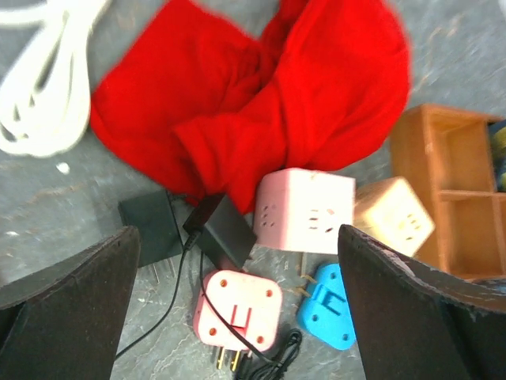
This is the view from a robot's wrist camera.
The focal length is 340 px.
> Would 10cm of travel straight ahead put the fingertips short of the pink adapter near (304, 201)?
No
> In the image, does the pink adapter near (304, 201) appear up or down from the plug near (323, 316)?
Up
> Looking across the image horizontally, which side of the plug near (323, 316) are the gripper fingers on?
Left
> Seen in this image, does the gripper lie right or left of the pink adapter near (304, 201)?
Left
